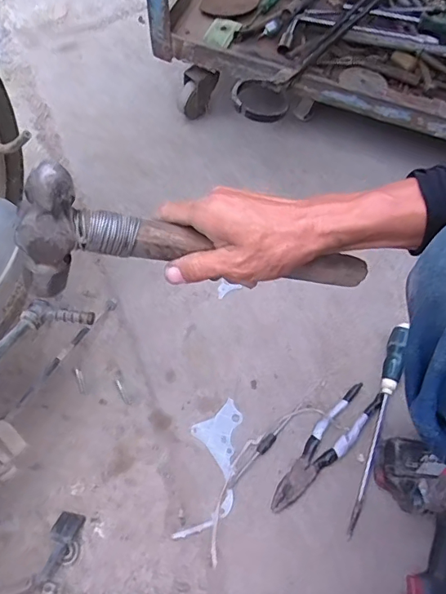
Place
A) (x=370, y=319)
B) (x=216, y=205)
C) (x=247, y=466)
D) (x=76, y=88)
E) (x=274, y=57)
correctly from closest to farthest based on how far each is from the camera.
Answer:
(x=216, y=205) → (x=247, y=466) → (x=370, y=319) → (x=274, y=57) → (x=76, y=88)

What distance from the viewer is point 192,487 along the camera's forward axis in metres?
0.592

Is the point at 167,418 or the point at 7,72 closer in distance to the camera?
the point at 167,418

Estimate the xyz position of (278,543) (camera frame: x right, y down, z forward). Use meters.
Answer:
(0.067, 0.298, 0.570)

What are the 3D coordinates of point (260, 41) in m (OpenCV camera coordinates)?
(0.064, -0.429, 0.792)

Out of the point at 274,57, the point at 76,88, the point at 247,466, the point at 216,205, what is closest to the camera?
the point at 216,205

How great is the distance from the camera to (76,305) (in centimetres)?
70.4

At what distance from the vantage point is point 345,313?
69.5cm

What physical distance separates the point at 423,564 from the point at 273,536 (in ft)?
0.593

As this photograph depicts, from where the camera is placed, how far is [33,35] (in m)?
0.936

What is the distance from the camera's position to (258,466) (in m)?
0.608

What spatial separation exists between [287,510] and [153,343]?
28.4 cm

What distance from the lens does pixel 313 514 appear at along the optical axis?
1.927ft

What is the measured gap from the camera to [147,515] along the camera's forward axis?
57.8 centimetres

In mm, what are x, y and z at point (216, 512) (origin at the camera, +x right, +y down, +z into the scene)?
(-8, 264, 578)

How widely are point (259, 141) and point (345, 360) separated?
415 millimetres

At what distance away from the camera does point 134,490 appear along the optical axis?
1.942 feet

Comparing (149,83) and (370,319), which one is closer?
(370,319)

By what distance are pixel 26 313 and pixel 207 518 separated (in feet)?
1.074

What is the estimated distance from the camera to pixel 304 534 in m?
0.578

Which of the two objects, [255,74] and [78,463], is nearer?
[78,463]

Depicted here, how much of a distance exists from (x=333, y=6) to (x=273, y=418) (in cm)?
71.7

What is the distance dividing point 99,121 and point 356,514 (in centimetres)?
74.3
